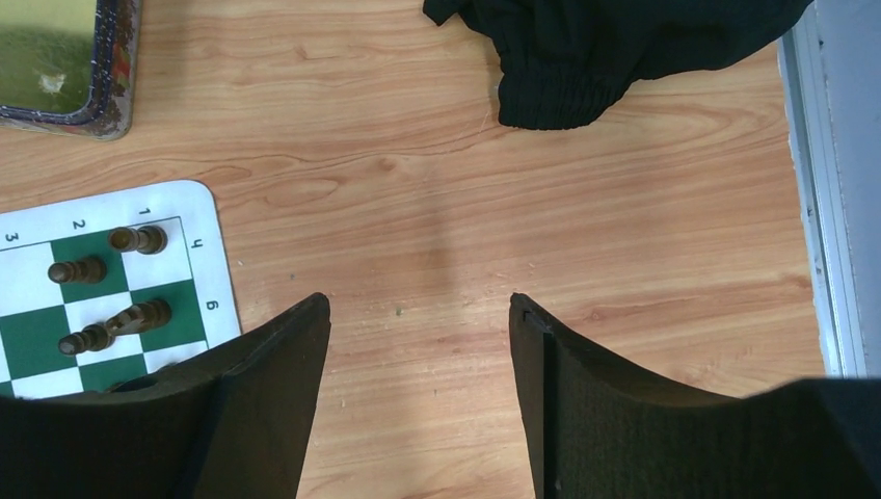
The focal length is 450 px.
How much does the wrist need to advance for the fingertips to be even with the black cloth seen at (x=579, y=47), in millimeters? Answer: 135 millimeters
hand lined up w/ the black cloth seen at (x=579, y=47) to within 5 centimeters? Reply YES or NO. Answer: NO
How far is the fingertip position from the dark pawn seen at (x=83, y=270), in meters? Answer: 0.210 meters
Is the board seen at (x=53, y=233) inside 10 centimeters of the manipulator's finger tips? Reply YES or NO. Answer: NO
